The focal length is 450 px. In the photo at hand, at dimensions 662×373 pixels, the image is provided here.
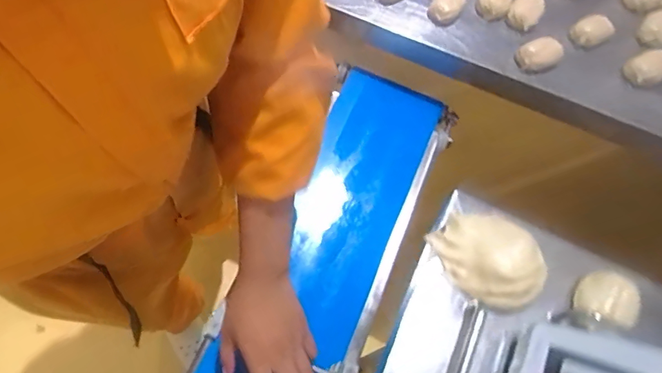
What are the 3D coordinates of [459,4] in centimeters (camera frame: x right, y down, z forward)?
(18.7, -27.2, 68.8)

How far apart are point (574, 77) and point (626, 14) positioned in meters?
0.183

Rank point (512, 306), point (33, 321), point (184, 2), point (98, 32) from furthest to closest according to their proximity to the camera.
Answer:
point (33, 321), point (512, 306), point (184, 2), point (98, 32)

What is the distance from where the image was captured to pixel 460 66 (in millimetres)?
658

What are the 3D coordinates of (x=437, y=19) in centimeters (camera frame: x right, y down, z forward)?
(15.6, -25.2, 68.8)

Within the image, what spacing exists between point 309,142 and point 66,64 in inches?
9.73

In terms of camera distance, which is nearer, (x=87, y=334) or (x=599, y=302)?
(x=599, y=302)

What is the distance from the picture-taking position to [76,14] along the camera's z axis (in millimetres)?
168

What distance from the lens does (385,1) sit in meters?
0.683

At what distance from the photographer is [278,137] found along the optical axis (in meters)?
0.396

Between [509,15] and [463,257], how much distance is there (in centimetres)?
46.5

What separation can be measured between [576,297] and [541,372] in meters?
0.096

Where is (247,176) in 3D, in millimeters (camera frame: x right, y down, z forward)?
(-82, -10, 425)

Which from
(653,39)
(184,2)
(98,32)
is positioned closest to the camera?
(98,32)

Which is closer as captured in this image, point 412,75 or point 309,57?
point 309,57

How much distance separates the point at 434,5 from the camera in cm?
69.7

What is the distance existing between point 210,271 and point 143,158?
1187 mm

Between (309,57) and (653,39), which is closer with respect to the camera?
(309,57)

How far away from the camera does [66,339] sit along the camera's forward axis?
119.6 centimetres

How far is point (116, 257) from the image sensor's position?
396mm

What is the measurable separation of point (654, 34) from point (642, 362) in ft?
2.014

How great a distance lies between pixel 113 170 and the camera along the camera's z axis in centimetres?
22.0

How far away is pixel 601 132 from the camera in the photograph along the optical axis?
676mm
